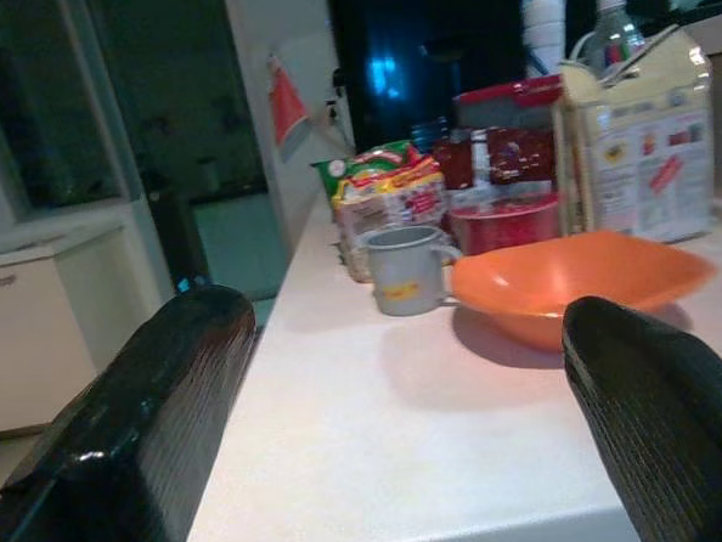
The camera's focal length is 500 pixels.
**Checking: how far is the bowl at column 570, row 284 from my camera right now?
A. 49 mm
B. 103 mm
C. 454 mm
D. 217 mm**
C. 454 mm

**Out of the grey mug at column 402, row 270 and the spot at pixel column 524, row 176, which is closer in?
A. the spot at pixel column 524, row 176
B. the grey mug at column 402, row 270**
B. the grey mug at column 402, row 270

**Need depth of the spot at pixel column 654, row 370 from the camera.
A. 71 mm
B. 132 mm**
A. 71 mm

